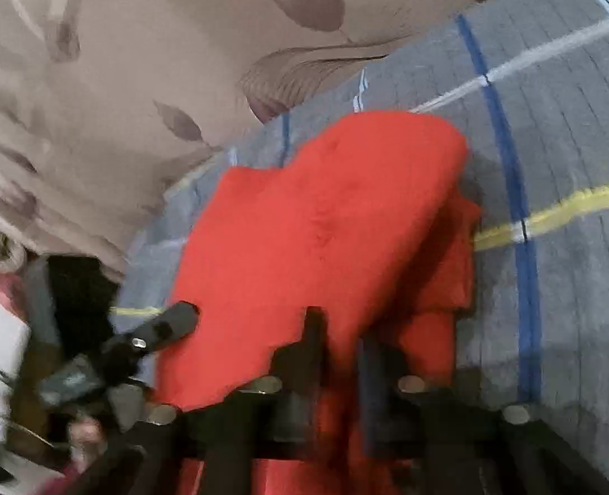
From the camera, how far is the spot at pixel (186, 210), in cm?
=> That's 51 cm.
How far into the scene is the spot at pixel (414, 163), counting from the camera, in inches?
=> About 5 in.
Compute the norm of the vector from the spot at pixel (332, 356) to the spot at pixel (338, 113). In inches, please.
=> About 9 in apart.
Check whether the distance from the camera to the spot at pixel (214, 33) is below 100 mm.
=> no
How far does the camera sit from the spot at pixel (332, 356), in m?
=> It's 0.10 m away.
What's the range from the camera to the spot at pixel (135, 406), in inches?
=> Approximately 9 in.
